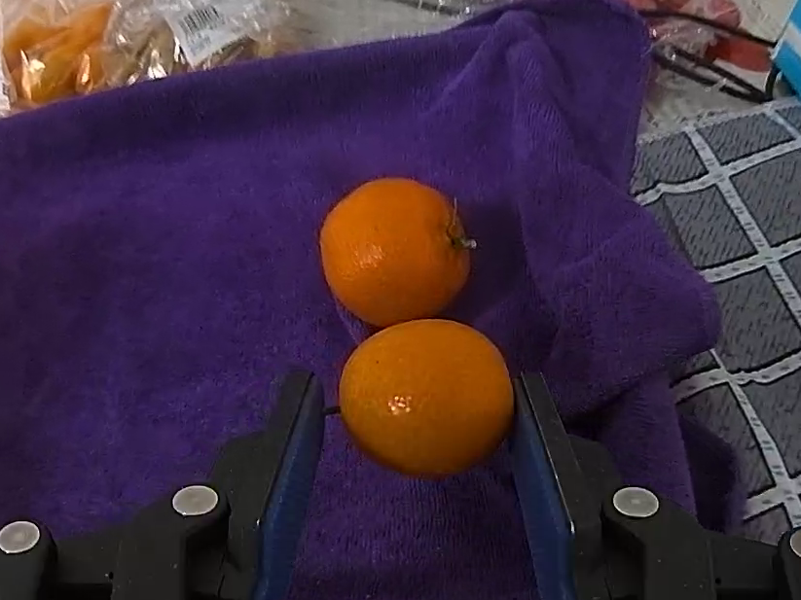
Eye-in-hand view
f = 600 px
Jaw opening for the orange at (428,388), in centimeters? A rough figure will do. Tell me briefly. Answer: The orange at (428,388) is roughly 3 cm across.
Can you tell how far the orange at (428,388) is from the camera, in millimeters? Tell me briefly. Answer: The distance between the lens and the orange at (428,388) is 102 mm.
